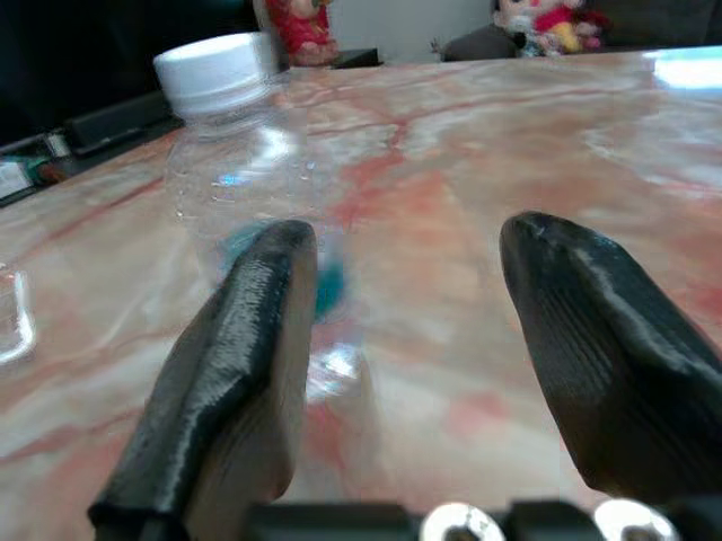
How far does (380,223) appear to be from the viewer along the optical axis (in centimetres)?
31.1

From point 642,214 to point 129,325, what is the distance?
311mm

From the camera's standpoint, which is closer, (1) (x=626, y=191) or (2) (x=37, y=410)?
(2) (x=37, y=410)

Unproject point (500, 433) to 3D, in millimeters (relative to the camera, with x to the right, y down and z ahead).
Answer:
(52, 62, 171)

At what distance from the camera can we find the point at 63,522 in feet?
0.55

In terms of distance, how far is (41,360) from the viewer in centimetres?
24.8

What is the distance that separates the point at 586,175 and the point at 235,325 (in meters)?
0.33

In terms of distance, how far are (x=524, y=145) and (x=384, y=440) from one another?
0.30 m

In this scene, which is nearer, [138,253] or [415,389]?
[415,389]

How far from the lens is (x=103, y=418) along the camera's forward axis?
20.7 cm

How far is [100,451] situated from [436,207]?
0.783 feet

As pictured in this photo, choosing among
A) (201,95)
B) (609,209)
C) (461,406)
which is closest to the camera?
(201,95)

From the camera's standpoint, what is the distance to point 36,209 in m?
0.46

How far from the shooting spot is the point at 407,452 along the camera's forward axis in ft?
0.56

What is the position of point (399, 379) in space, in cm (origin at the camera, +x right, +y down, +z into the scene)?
(1.7, 4.8, 19.9)

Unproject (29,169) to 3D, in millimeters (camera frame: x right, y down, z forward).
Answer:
(-773, -232, 1058)

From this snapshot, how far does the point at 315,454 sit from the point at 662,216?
0.24 meters

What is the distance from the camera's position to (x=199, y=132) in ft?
0.47

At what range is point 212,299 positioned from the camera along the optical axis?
0.222 feet

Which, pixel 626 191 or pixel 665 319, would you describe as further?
pixel 626 191

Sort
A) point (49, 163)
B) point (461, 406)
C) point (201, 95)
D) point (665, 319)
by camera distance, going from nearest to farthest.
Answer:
point (665, 319) → point (201, 95) → point (461, 406) → point (49, 163)

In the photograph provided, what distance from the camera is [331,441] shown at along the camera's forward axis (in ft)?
0.59

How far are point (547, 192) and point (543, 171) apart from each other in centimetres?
3.5
